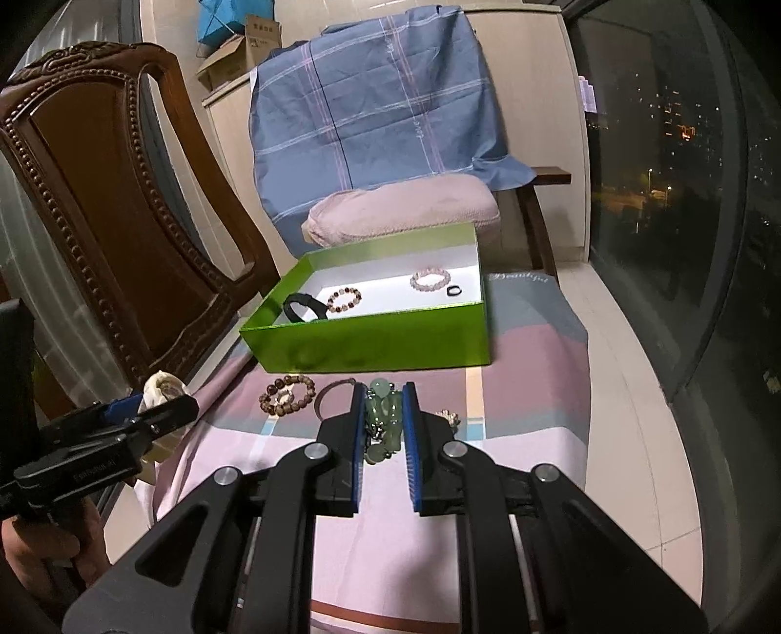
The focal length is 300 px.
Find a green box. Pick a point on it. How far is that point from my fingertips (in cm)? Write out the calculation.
Where the fingertips would meet: pixel (388, 399), depth ≈ 12.9 cm
Green box: pixel (429, 331), depth ≈ 26.4 cm
Ahead = object depth - fingertip depth = 26.4 - 12.9 = 13.5 cm
Right of the fingertips ≈ 3.8 cm
Down from the fingertips ≈ -2.4 cm
Straight-line distance = sqrt(ahead^2 + right^2 + down^2) = sqrt(13.5^2 + 3.8^2 + (-2.4)^2) = 14.2 cm
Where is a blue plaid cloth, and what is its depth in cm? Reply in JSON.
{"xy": [372, 104], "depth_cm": 87.7}
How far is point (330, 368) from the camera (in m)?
0.326
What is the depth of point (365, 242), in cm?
44.3
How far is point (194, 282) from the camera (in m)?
0.339
